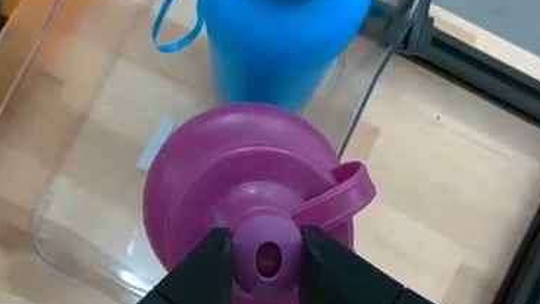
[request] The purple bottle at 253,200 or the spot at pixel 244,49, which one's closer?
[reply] The purple bottle at 253,200
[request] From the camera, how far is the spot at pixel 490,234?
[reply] Approximately 0.328 m
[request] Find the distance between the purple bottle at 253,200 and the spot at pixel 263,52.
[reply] Approximately 0.093 m
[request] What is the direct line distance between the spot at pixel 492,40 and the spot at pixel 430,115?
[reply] Approximately 0.069 m
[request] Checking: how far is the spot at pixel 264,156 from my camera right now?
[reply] Approximately 0.126 m
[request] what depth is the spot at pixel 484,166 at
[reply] Approximately 0.335 m
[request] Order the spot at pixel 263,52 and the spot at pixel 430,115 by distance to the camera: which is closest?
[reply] The spot at pixel 263,52
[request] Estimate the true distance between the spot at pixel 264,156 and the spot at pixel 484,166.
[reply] Approximately 0.255 m
